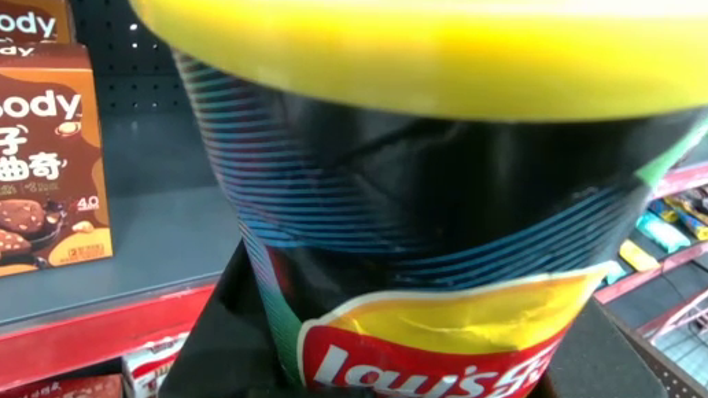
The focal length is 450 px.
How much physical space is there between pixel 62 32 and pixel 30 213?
0.551ft

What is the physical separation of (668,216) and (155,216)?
1.584 metres

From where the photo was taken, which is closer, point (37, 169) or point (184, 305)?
point (37, 169)

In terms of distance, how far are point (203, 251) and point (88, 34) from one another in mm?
291

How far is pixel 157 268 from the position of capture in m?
0.381

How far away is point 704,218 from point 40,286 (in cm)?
182.4

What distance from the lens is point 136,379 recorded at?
0.600 metres

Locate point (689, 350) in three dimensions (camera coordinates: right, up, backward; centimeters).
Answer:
(128.0, -57.9, -171.5)

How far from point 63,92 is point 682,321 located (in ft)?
6.831

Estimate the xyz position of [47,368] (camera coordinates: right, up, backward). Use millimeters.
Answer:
(-222, -123, -326)

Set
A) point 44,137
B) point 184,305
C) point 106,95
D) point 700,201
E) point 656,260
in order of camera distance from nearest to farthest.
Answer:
1. point 44,137
2. point 184,305
3. point 106,95
4. point 656,260
5. point 700,201

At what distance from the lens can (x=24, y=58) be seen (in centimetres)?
26.6

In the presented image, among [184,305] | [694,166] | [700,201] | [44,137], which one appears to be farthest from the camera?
[700,201]

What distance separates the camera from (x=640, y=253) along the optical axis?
128.3cm

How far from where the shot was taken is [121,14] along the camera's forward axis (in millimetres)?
495

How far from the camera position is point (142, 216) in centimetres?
42.1

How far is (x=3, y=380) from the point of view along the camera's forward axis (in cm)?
31.2

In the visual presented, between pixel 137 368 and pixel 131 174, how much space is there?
301mm

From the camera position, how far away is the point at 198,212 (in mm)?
443

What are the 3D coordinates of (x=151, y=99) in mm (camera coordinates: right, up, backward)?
(-249, 122, -547)

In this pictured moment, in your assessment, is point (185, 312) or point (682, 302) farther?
point (682, 302)

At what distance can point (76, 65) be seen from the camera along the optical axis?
0.904ft

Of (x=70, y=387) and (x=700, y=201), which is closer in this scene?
(x=70, y=387)
